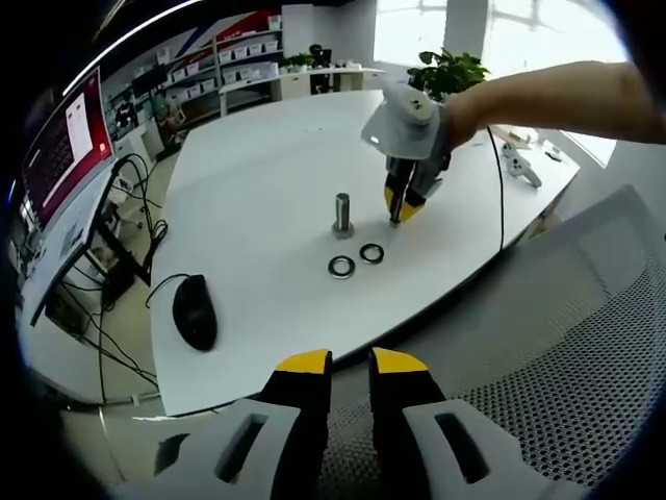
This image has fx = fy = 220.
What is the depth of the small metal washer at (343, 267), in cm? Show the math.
Actual size ≈ 3.5 cm
Edge pixels: (328, 267), (354, 267)
Apparent size = 354 - 328 = 26 px
Depth = focal length · actual size / apparent size = 220 · 3.5 / 26 = 29.6 cm
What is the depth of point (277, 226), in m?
0.347
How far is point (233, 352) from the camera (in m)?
0.224
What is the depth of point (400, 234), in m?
0.334
